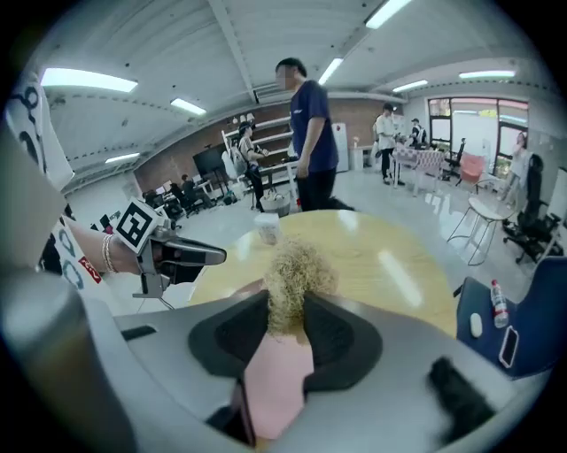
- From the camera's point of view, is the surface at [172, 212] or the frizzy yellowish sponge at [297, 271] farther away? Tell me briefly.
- Probably the surface at [172, 212].
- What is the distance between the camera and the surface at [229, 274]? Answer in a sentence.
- The surface at [229, 274] sits about 0.34 m away.
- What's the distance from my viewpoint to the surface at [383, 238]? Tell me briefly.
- 0.31 m or so.
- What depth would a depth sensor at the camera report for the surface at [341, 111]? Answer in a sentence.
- The camera is 3.47 m from the surface at [341, 111].
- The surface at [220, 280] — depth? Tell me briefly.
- Looks like 0.33 m.
